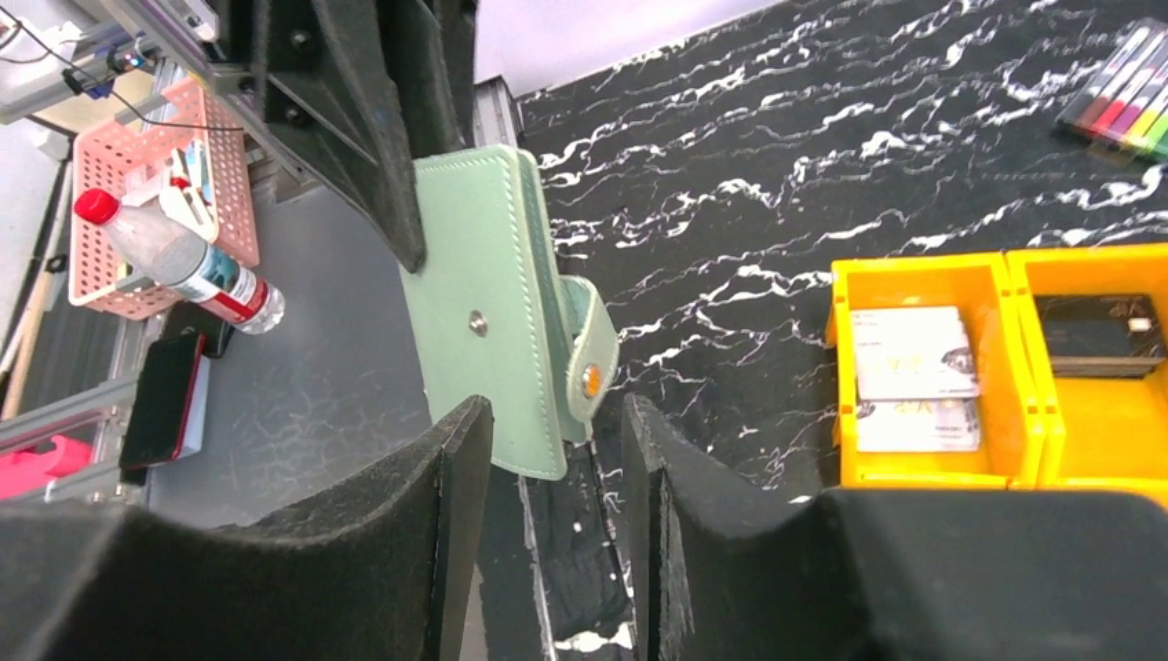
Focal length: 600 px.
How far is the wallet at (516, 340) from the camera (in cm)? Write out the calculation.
True size ~ 10.4 cm
Endpoints: (475, 149), (546, 479)
Size in the image = sqrt((546 - 475)**2 + (479 - 149)**2) = 338 px
Depth = focal length * true size / size in the image = 600 * 10.4 / 338 = 18.5 cm
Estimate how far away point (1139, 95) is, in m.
0.533
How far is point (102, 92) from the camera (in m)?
1.092
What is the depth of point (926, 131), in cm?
59.1
